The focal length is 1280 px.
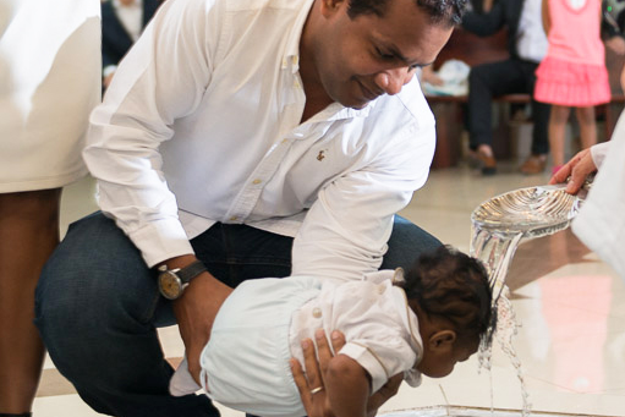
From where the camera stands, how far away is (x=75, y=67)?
201 cm

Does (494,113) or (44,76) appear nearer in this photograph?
(44,76)

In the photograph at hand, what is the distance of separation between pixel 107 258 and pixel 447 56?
6914 mm

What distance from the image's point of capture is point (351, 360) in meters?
1.67

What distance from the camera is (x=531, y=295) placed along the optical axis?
166 inches

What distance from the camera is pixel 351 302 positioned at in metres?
1.74

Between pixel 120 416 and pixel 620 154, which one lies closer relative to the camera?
pixel 620 154

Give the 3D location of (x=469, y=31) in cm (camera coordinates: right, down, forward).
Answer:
(104, -118, 843)

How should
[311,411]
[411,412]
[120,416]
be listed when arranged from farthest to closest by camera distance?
[411,412] → [120,416] → [311,411]

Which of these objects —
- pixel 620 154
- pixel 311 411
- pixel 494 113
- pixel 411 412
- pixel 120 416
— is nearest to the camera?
pixel 620 154

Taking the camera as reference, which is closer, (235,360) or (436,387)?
(235,360)

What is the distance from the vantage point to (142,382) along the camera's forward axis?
79.3 inches

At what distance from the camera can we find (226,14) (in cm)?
202

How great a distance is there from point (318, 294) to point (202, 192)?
394 millimetres

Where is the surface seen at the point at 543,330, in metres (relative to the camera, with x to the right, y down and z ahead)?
(0.66, 0.35, 3.67)

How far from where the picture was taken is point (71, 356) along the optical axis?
1.93 m

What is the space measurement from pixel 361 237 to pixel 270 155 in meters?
0.19

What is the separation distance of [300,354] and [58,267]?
0.43 meters

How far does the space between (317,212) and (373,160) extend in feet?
0.42

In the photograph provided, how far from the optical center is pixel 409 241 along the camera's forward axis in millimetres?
2165

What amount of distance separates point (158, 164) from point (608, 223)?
91cm

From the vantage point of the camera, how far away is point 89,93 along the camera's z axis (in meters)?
2.04

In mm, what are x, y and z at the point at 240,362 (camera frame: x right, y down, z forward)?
(-98, 208, 1766)
